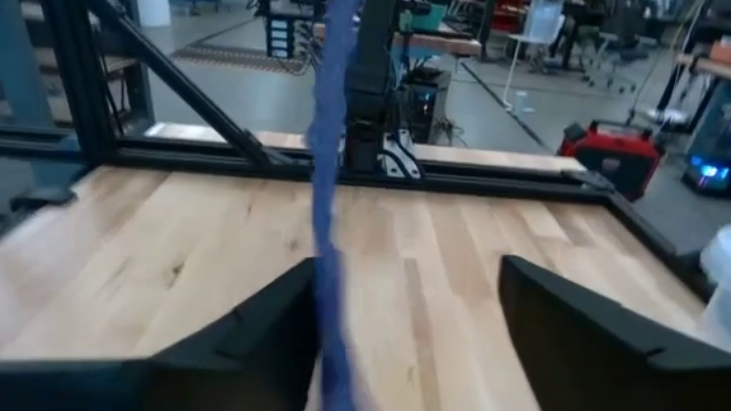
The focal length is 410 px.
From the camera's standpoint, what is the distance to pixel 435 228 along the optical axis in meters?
0.504

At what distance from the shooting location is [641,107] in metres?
3.789

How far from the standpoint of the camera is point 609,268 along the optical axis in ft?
1.518

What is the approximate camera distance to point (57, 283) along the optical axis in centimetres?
36.7

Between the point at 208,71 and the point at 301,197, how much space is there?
4.021 m

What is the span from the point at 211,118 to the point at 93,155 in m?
0.171

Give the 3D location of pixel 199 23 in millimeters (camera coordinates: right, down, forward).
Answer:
(-2062, -2271, 5185)

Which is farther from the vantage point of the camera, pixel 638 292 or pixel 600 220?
pixel 600 220

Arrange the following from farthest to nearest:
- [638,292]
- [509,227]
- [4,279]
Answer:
[509,227]
[638,292]
[4,279]

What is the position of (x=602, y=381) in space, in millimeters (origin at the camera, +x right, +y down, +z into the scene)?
(38, 28, 65)

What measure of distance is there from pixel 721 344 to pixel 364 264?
288 millimetres

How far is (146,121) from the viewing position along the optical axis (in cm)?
175.3

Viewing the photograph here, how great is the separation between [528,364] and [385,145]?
0.530m

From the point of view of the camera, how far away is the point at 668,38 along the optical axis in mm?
4040

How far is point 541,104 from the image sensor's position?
389.7cm

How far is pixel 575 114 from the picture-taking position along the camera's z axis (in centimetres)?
371.0

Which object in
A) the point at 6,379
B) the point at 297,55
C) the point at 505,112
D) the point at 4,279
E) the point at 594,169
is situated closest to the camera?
the point at 6,379

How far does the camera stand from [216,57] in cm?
441.0

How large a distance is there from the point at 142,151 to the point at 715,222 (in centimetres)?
295.9

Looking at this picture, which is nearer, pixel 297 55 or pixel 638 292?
pixel 638 292

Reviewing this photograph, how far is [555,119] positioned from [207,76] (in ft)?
10.436

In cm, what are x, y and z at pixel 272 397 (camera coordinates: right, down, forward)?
(-1.5, 3.1, 6.7)

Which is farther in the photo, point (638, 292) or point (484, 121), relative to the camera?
point (484, 121)
